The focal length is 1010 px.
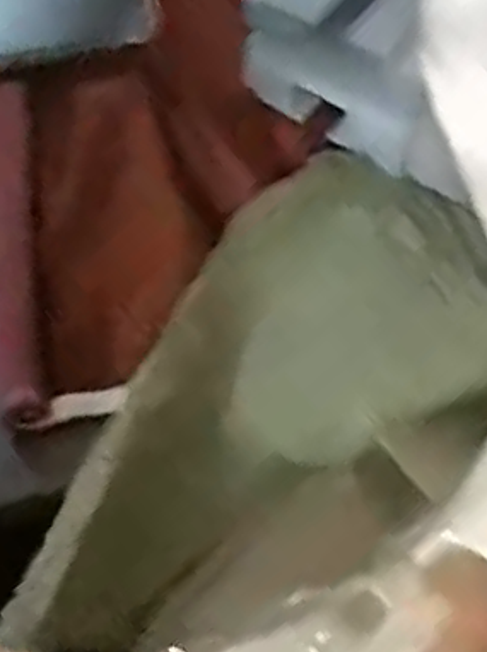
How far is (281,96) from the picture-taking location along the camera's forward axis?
1.445 feet

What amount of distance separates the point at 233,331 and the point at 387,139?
128 millimetres

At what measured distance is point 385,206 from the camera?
0.424m

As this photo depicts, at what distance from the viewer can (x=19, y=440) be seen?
14.85 inches

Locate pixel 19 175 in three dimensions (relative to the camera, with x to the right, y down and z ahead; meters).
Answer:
(-0.101, -0.068, 0.452)

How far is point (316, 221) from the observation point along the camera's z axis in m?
0.399

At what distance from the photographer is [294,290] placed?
0.385m

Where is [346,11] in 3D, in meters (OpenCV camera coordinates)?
(0.040, -0.124, 0.400)

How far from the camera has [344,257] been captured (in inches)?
15.62

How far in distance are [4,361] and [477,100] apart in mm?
247

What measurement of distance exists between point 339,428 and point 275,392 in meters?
0.028

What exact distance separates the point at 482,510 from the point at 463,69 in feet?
0.499

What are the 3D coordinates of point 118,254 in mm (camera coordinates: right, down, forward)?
(-58, -34, 469)

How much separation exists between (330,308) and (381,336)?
0.023 meters

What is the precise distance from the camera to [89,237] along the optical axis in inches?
18.27

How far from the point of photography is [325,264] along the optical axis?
39.2cm

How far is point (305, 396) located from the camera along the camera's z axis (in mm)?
377

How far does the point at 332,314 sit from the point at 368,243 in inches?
1.47
